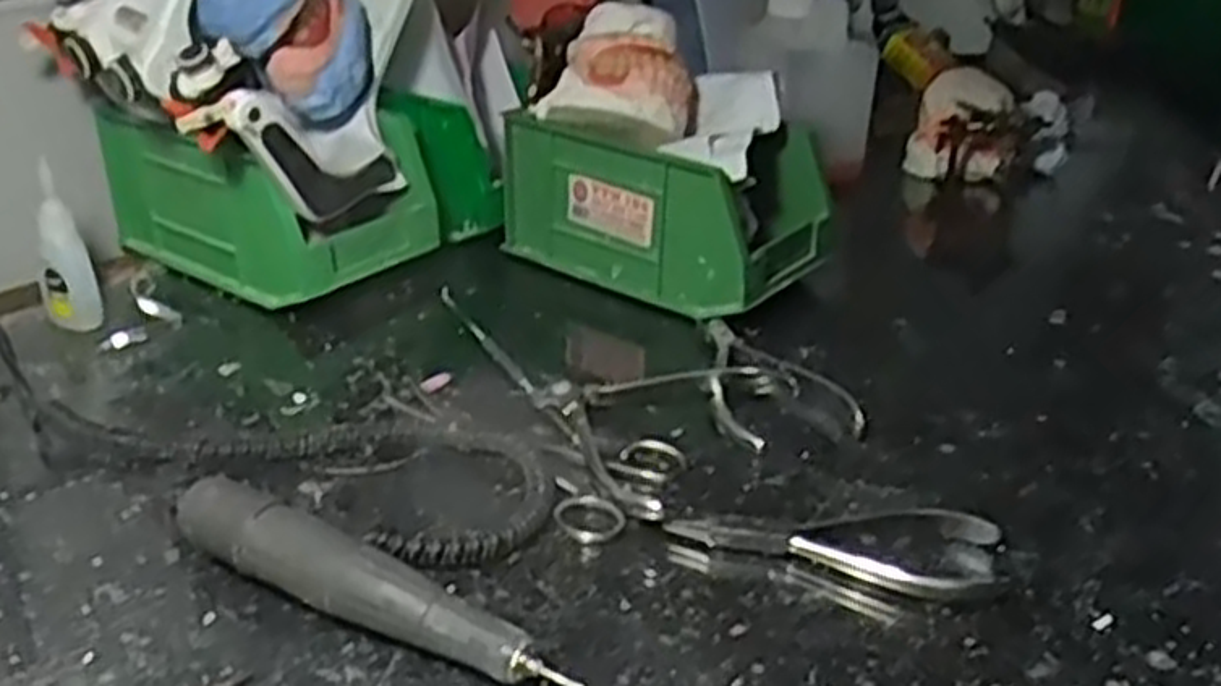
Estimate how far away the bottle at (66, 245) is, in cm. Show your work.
Edges: (41, 156), (85, 332)
True size ≈ 9.2 cm
Size in the image = √((85 - 41)² + (332 - 156)²) = 181 px
Focal length ≈ 1150 px
Distance = focal length × true size / size in the image = 1150 × 9.2 / 181 = 58.5 cm
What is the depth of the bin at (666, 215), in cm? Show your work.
Edges: (502, 200), (832, 215)
True size ≈ 19.3 cm
Size in the image = √((832 - 502)² + (215 - 200)²) = 330 px
Distance = focal length × true size / size in the image = 1150 × 19.3 / 330 = 67.3 cm
